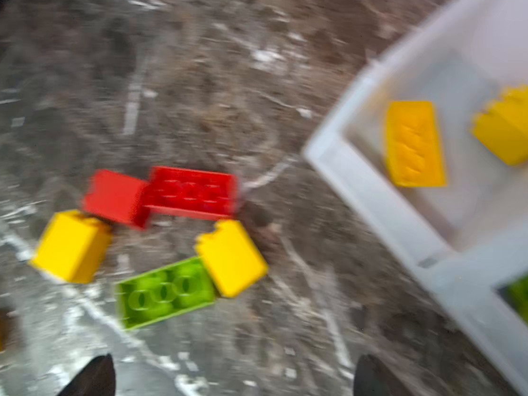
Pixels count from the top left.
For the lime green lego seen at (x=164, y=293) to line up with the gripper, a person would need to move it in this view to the right.
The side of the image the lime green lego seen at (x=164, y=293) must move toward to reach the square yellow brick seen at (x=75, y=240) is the left.
